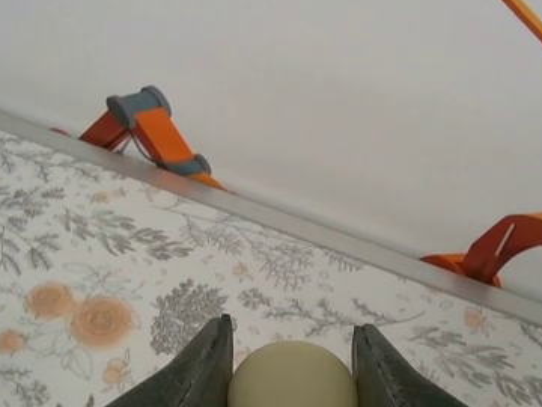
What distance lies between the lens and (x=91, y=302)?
40.6 cm

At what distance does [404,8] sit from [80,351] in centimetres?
29.1

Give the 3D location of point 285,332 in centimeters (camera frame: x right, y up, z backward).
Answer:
(1.0, -8.7, -39.5)

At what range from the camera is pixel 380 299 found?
1.370 feet

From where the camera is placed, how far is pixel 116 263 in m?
0.43

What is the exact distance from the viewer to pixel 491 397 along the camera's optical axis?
0.37m

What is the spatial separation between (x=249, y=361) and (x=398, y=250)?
35.9 cm

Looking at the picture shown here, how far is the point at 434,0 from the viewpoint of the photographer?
0.35 metres

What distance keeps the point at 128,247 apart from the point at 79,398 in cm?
12.2

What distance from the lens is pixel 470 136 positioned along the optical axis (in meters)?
0.39

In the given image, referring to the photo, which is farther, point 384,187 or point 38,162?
point 38,162

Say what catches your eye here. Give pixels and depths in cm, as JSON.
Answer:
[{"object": "pale yellow-green bottle cap", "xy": [292, 398], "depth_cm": 12.3}, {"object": "aluminium rail", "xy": [447, 284], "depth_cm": 44.2}]

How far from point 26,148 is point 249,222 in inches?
8.07

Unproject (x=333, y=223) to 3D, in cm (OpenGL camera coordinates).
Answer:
(5.2, -1.7, -48.6)

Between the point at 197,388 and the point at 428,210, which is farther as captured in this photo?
the point at 428,210

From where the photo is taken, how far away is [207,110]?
1.552ft

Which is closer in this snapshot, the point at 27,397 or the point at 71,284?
the point at 27,397

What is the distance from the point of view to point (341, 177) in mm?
457
